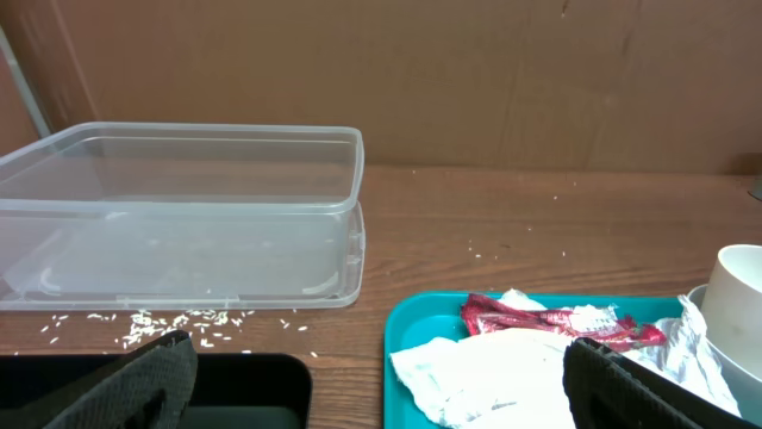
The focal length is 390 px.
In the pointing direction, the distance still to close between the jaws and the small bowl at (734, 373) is 10.3 centimetres.
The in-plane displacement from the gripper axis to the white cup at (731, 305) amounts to 22.7 centimetres right and 9.0 centimetres down.
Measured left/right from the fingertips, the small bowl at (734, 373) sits 22.2 centimetres right.
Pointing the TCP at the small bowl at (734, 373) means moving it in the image down.
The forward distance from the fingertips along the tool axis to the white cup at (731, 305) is 12.8 centimetres.
